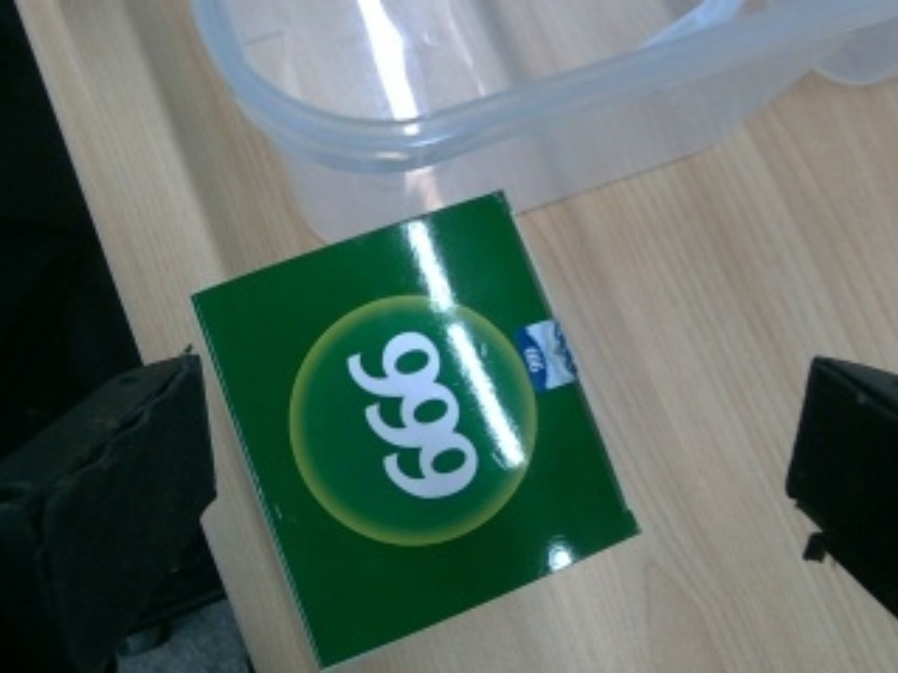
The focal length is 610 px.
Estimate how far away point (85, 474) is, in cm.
6.2
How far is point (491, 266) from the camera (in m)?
0.141
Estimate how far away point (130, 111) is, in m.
0.213
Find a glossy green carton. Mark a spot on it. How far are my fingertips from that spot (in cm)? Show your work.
Where the fingertips would meet: pixel (492, 373), depth ≈ 11.2 cm
Glossy green carton: pixel (437, 488), depth ≈ 13.2 cm
Forward = object depth - fingertip depth = 13.2 - 11.2 = 2.0 cm
Right of the fingertips ≈ -1.0 cm
Down from the fingertips ≈ 2.6 cm
Straight-line distance = √(forward² + right² + down²) = √(2.0² + (-1.0)² + 2.6²) = 3.4 cm
